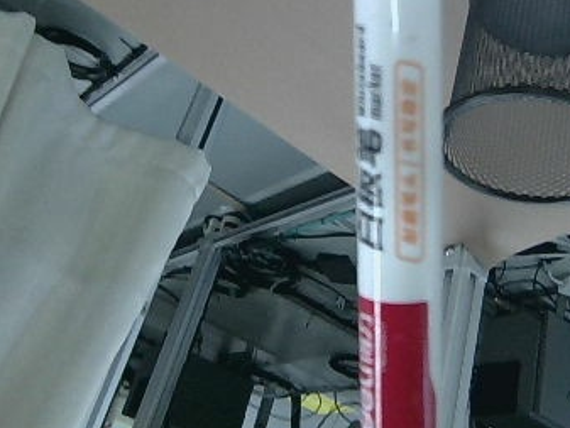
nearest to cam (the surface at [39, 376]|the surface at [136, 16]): surface at [136, 16]
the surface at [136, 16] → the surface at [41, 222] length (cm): 37.5
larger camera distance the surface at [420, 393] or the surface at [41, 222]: surface at [41, 222]
